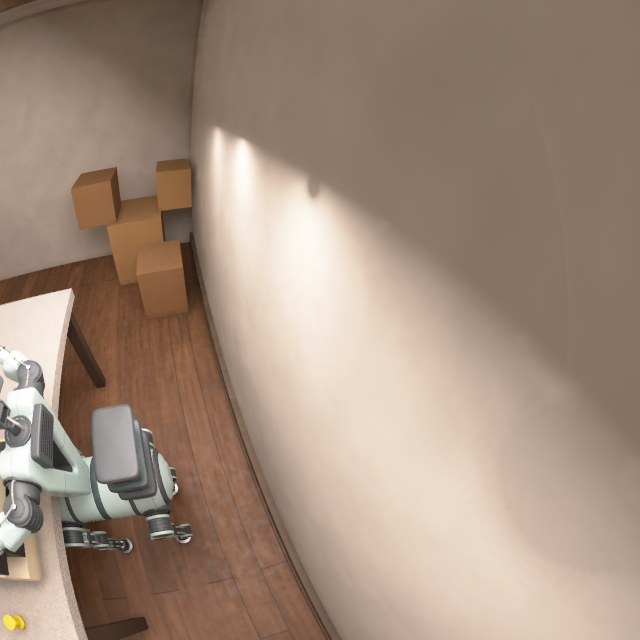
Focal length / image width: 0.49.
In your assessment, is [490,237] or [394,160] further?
[394,160]

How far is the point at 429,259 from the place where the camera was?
276mm

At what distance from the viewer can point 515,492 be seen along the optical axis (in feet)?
0.69

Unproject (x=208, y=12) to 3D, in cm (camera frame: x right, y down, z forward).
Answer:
(-72.8, -200.8, 126.9)

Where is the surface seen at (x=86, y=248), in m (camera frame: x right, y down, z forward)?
(-2.459, -0.753, 2.638)

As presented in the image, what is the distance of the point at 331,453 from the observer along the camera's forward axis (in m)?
0.58

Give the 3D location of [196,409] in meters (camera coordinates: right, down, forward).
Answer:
(-0.788, 0.571, 1.858)

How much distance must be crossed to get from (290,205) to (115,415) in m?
0.78

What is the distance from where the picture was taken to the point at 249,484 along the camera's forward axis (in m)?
1.58

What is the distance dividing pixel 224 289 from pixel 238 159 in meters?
0.73

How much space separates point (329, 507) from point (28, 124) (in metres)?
3.46

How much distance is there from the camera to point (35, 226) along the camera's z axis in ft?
7.10

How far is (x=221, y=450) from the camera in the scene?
169.9 cm

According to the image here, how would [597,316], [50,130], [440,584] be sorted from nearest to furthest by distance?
[597,316] → [440,584] → [50,130]

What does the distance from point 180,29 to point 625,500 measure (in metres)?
3.27

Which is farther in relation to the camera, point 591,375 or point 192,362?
point 192,362

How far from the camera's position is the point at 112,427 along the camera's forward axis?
749 mm

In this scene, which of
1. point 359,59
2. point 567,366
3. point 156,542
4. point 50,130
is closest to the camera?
point 567,366

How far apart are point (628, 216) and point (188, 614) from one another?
191.9 cm

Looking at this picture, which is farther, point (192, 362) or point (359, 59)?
point (192, 362)

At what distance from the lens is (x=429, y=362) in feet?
0.98

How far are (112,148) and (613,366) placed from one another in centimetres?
328.2

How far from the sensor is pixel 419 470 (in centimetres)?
33.6
